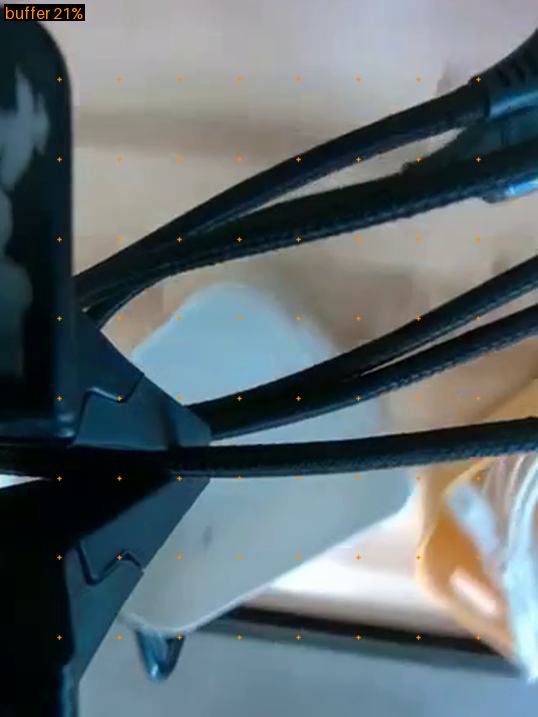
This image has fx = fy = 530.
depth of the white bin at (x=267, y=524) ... 30.2 cm
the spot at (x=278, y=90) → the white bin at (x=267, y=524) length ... 22.4 cm
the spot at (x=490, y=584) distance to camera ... 29.8 cm
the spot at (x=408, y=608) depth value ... 38.2 cm
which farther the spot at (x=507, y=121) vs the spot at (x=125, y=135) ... the spot at (x=125, y=135)
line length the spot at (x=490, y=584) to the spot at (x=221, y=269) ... 23.9 cm
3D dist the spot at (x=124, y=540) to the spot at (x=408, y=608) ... 37.6 cm
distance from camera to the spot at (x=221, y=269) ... 29.2 cm
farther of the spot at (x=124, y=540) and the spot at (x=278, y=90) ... the spot at (x=278, y=90)
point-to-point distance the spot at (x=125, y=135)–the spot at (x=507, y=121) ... 21.6 cm
